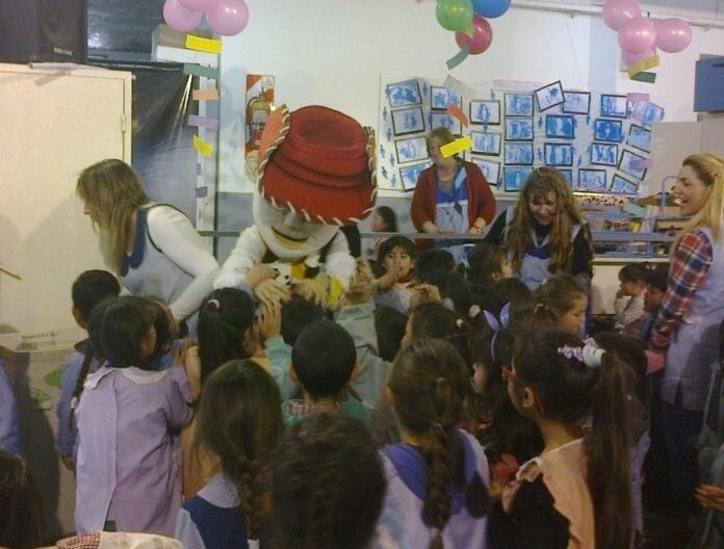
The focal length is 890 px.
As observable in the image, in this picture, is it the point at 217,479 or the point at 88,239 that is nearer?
the point at 217,479

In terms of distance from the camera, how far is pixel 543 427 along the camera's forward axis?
197 centimetres

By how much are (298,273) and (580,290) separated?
95 centimetres

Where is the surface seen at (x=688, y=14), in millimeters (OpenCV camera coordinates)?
(2751, -2198, 7477)

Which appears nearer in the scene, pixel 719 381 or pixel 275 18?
pixel 719 381

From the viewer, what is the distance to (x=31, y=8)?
11.1 ft

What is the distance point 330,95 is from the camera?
21.7ft

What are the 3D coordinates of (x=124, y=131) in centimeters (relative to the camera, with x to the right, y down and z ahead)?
(-89, -54, 333)

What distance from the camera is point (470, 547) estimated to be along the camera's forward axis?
177cm

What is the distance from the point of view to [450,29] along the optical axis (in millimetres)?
5426

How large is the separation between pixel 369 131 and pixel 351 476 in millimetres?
5635

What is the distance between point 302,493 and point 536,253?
2.45 metres

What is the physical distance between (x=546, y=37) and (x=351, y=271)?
4.95 metres

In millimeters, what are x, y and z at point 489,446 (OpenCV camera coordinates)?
(313, 423, 2178)

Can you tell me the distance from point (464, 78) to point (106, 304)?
4965 millimetres

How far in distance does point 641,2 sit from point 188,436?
20.7 ft

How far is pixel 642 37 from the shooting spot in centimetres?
594

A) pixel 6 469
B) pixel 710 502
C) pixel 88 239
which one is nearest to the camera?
pixel 6 469

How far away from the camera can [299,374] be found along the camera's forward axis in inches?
84.3

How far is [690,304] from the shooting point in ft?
9.92

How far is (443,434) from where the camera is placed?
5.81 ft

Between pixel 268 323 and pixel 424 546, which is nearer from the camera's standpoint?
pixel 424 546

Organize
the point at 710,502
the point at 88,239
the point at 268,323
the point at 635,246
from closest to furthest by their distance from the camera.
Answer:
the point at 710,502 → the point at 268,323 → the point at 88,239 → the point at 635,246
